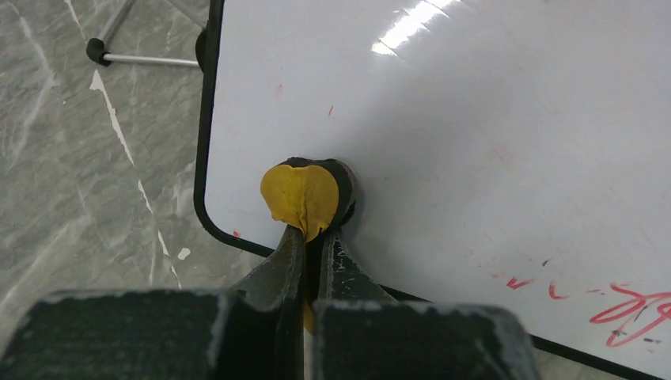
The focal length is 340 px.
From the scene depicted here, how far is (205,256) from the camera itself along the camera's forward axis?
190 millimetres

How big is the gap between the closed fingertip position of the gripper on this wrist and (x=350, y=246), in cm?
1.4

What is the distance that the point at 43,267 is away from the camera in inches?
7.65

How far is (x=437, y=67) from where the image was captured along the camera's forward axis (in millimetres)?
120

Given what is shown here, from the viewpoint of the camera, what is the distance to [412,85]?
0.407 ft

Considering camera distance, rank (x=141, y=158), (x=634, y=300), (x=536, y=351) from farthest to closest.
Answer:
(x=141, y=158), (x=536, y=351), (x=634, y=300)

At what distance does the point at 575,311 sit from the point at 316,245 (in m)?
0.107

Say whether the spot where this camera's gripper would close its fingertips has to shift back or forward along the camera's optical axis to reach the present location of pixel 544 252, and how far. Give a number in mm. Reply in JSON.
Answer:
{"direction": "back", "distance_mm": 20}

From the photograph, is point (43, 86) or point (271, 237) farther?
point (43, 86)

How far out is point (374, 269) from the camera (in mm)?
151

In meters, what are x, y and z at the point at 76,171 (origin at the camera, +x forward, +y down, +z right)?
(0.222, -0.014, -0.169)

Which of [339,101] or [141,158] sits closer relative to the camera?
[339,101]

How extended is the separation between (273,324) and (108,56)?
0.972 ft

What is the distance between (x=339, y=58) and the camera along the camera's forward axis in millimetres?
127

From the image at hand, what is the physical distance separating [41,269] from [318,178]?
0.600 ft

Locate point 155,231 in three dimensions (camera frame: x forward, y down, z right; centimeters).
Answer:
(19.9, 2.3, -10.5)

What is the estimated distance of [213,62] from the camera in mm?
140

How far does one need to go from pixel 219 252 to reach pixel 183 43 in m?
0.177

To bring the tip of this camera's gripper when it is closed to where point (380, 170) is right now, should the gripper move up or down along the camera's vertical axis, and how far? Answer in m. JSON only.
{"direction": "up", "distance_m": 0.026}

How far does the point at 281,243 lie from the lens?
11.3cm

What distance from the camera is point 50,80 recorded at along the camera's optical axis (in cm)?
26.0

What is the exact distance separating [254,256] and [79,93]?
0.632ft

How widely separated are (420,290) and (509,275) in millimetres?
36

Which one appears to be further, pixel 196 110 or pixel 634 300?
pixel 196 110

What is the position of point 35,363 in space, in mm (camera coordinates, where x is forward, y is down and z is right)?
(30, 15, -26)

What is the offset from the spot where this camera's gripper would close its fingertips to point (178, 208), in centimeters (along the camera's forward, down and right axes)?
(5.5, -0.8, -8.8)

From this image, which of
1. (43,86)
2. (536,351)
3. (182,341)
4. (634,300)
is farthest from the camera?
(43,86)
